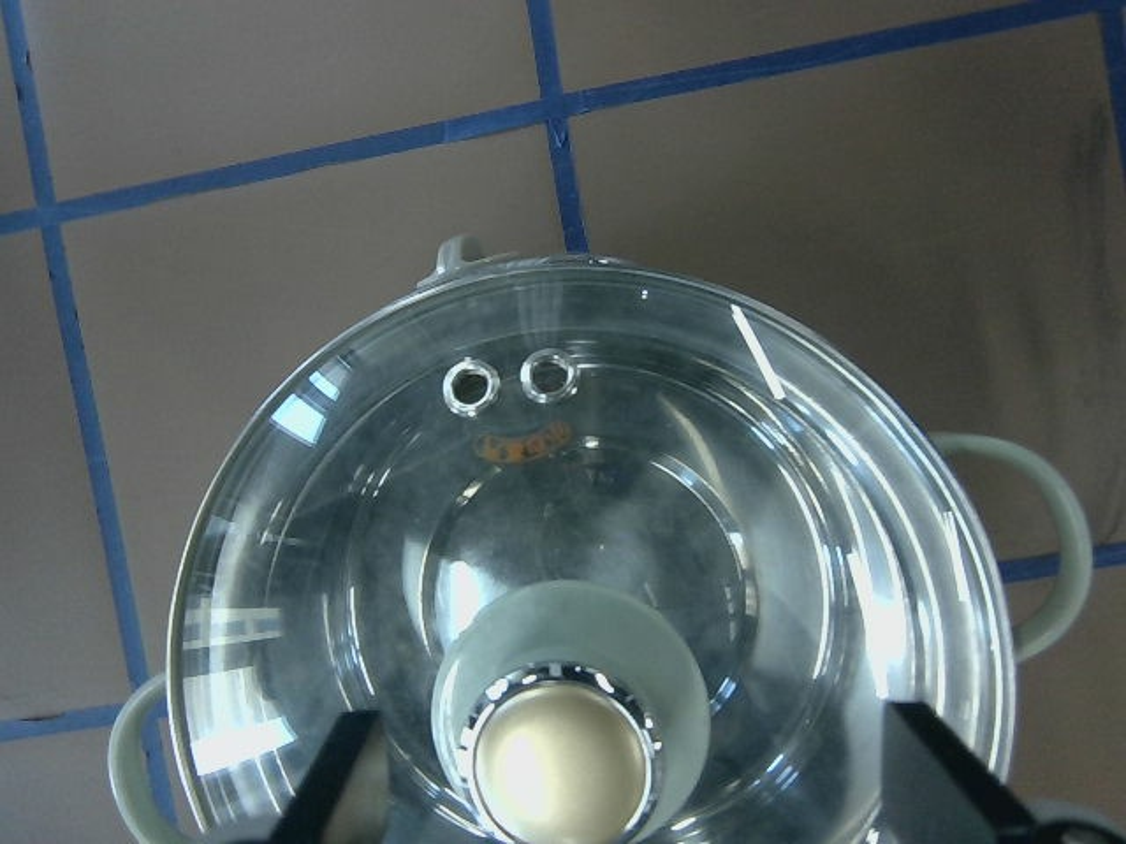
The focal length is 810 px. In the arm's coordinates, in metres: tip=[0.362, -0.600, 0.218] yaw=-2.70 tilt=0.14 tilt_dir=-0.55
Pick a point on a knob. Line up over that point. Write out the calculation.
Knob: at (563, 758)
Where the gripper would land: (629, 699)
Offset right in the picture ≈ -0.014 m
Offset up in the picture ≈ -0.012 m
Picture right, in the arm's axes = (cos(yaw), sin(yaw)) = (cos(-2.70), sin(-2.70)) = (-0.904, -0.427)
Picture up, in the arm's axes = (-sin(yaw), cos(yaw)) = (0.427, -0.904)
Move = offset right × picture right + offset up × picture up = -0.014 × (-0.904, -0.427) + (-0.012) × (0.427, -0.904) = (0.008, 0.017) m
Goal = tip + move = (0.362, -0.600) + (0.008, 0.017) = (0.370, -0.583) m
Distance to move = √(0.008² + 0.017²) = 0.019 m
Lined up to begin with (within 0.02 m)? 0.019 < 0.02, so yes
